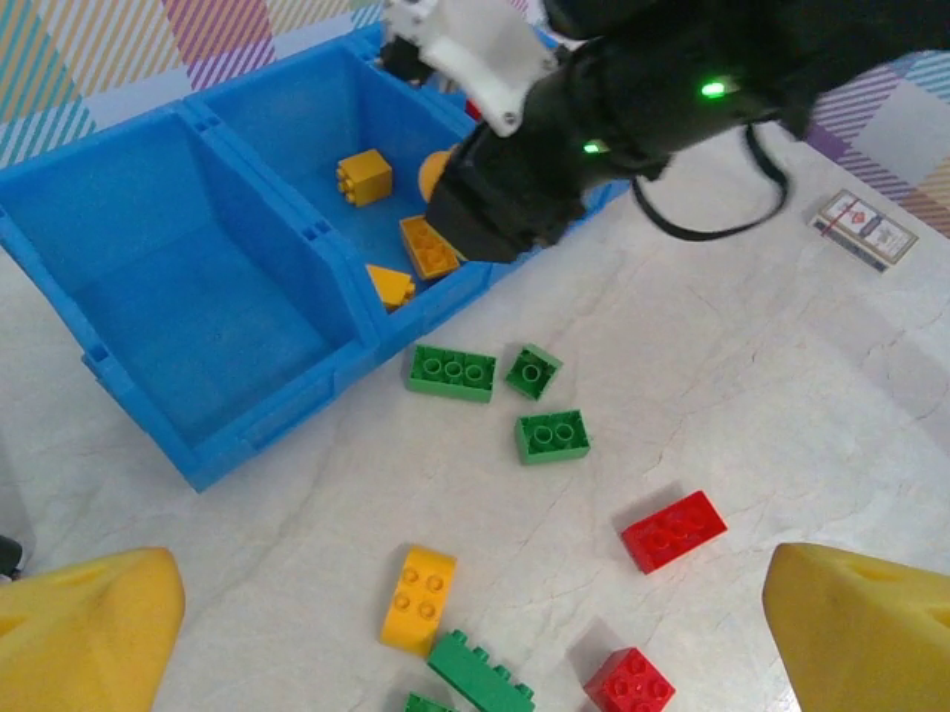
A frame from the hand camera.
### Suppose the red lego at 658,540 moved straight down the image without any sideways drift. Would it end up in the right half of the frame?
yes

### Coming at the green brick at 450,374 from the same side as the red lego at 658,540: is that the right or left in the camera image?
right

